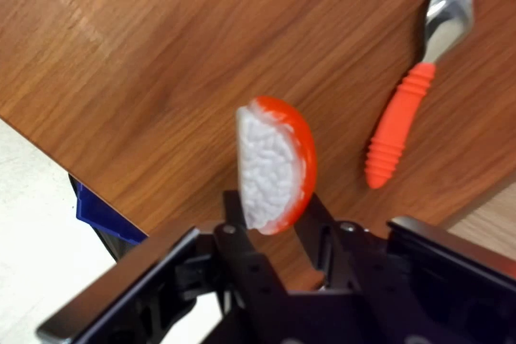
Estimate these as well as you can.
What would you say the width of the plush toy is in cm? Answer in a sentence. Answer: I'd put it at 3.1 centimetres.
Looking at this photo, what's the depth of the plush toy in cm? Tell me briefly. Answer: Close to 14.1 centimetres.
